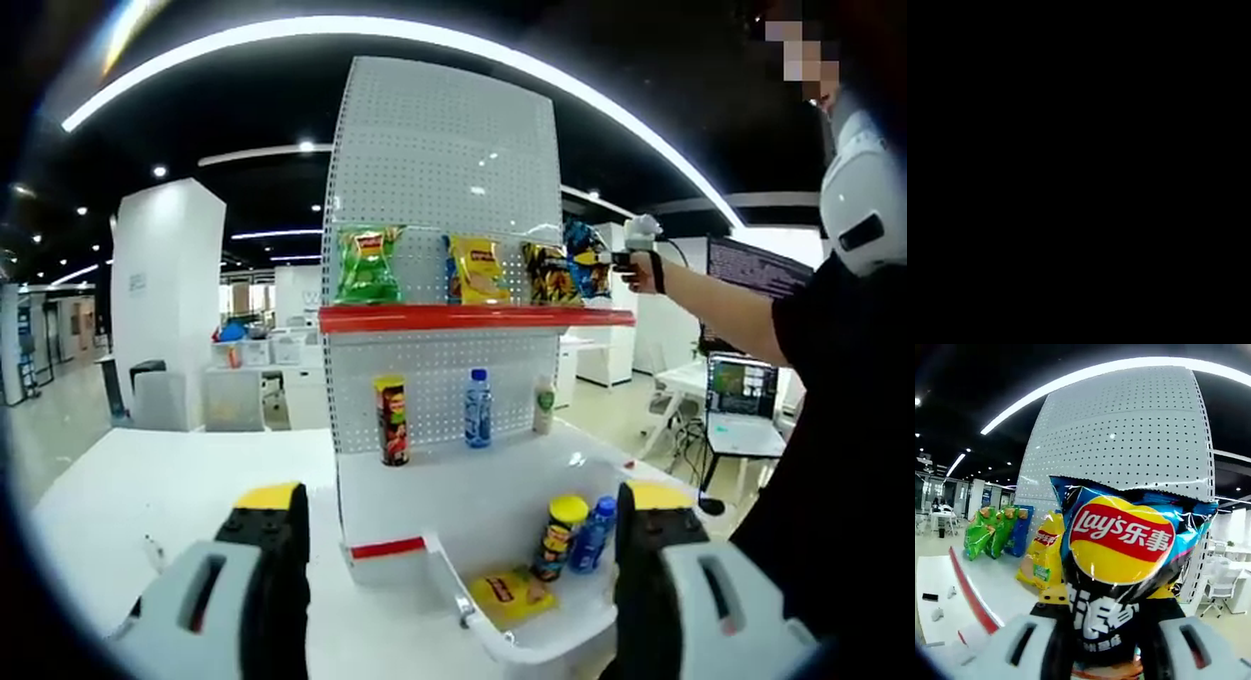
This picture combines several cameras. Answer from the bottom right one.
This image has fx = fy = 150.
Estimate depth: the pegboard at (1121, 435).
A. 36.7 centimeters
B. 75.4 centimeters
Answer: A
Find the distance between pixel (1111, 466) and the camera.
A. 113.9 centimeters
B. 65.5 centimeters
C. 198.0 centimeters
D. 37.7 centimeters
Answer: D
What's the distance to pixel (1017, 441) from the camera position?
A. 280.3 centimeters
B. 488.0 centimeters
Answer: A
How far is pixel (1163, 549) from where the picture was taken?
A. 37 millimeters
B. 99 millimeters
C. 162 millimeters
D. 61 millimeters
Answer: D
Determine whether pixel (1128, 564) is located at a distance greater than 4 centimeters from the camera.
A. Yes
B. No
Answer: A
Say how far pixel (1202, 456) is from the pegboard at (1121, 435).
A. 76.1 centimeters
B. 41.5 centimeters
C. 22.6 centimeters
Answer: C
